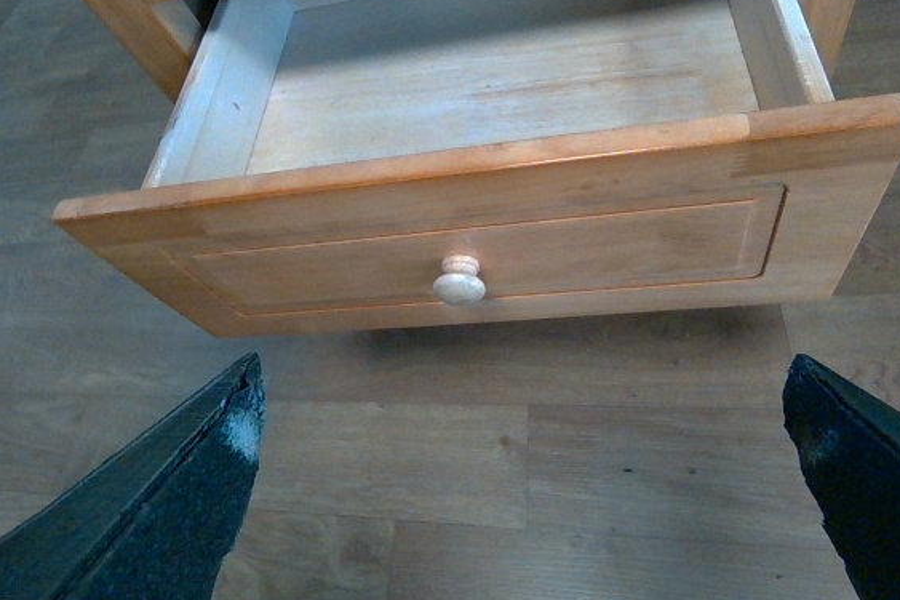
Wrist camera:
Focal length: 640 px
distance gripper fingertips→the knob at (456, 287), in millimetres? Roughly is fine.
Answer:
200 mm
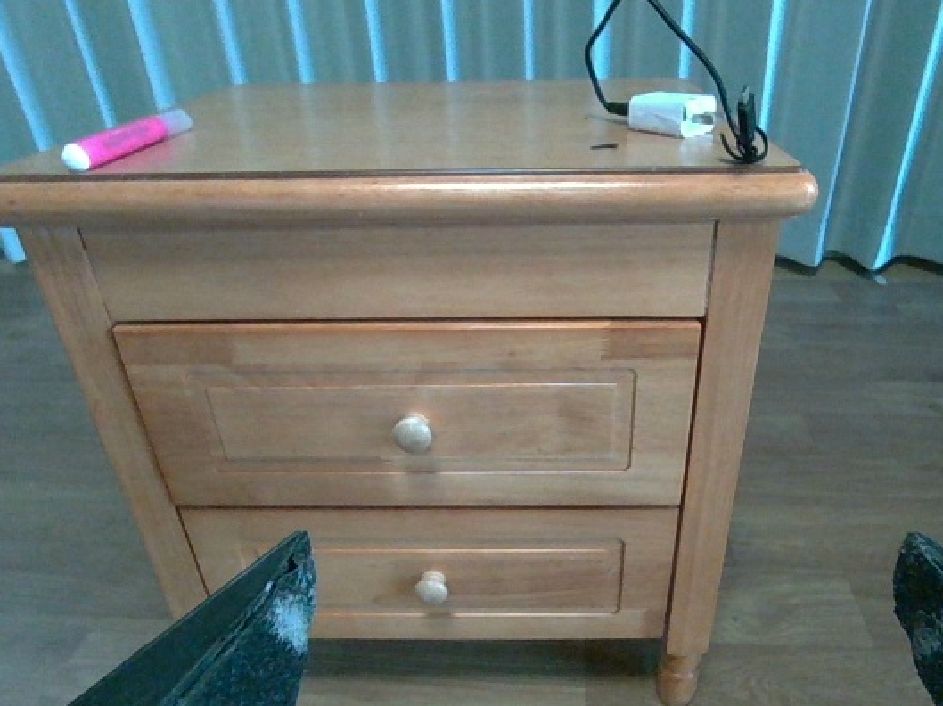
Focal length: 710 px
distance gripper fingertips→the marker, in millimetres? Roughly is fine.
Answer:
450 mm
